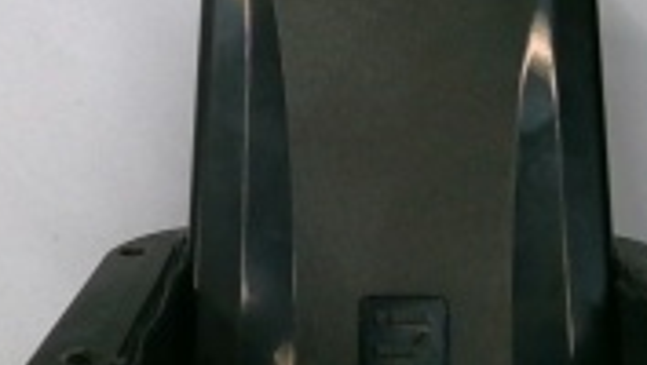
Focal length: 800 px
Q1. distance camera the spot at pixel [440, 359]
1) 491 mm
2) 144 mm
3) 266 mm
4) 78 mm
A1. 4

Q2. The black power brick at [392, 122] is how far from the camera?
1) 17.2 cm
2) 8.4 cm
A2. 2

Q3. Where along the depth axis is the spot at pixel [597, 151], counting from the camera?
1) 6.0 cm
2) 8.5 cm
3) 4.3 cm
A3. 2

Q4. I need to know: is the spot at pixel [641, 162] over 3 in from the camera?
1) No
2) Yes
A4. 2

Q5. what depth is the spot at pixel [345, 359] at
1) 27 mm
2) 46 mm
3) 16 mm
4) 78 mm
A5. 4

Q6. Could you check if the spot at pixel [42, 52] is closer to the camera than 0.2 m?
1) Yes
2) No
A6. 1

